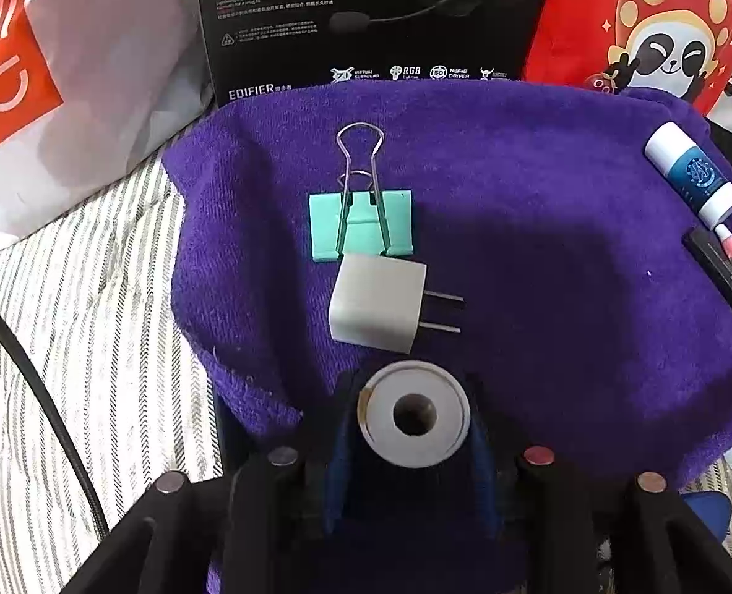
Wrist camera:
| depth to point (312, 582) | 10 cm |
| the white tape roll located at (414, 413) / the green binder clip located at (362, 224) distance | 8 cm |
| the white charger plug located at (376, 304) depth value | 12 cm |
